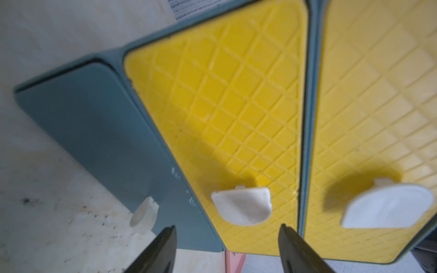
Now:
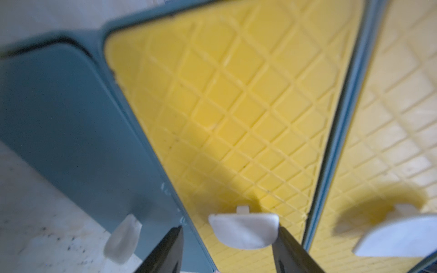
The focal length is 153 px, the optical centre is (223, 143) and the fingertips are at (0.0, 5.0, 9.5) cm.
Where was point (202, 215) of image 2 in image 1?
[207, 195]
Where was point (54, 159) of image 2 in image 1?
[90, 152]
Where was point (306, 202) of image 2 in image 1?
[294, 180]
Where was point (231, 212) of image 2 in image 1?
[229, 189]
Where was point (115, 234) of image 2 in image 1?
[137, 213]
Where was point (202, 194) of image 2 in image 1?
[205, 176]
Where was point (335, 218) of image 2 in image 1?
[322, 194]
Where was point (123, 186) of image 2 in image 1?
[142, 172]
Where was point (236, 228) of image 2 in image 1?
[236, 205]
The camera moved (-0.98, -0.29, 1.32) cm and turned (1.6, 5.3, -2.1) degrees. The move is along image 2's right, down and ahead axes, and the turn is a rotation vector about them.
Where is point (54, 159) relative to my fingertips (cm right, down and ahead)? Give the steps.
Match in image 1: (90, 152)
Lens distortion: small
Without the rotation = (90, 152) rotated by (-1.6, -5.3, 2.1) degrees = (62, 152)
Parallax in x = 62 − 54 = 8 px, too small to triangulate
Depth ≈ 7.8 cm
Right of the camera = (x − centre x) × depth / focal length = (54 − 223) × 7.8 / 153 = -8.6 cm
Down from the camera = (y − centre y) × depth / focal length = (159 − 143) × 7.8 / 153 = 0.8 cm
From the fingertips = (right, down, depth) − fingertips = (-8.6, 0.8, 7.8) − (0.0, 5.0, 9.5) = (-8.6, -4.2, -1.7) cm
Is that point where the fingertips would close? no
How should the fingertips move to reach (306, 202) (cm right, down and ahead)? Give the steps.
Match in image 1: (294, 180)
Lens distortion: small
Without the rotation = (294, 180) rotated by (-1.6, -5.3, 2.1) degrees = (276, 185)
Parallax in x = 276 − 306 = -30 px
Pixels from centre = 276 − 223 = 53 px
Depth = (focal length × move right − pixels from centre × move ahead) / parallax = (153 × (-0.98) − 53 × 1.32) / (-30) = (-149.94 − 69.96) / (-30) = -219.9 / (-30) = 7.3 cm
Right of the camera ≈ 4.0 cm
Down from the camera ≈ 2.6 cm
From the fingertips = (right, down, depth) − fingertips = (4.0, 2.6, 7.3) − (0.0, 5.0, 9.5) = (4.0, -2.4, -2.2) cm
Is that point where the fingertips would close? no
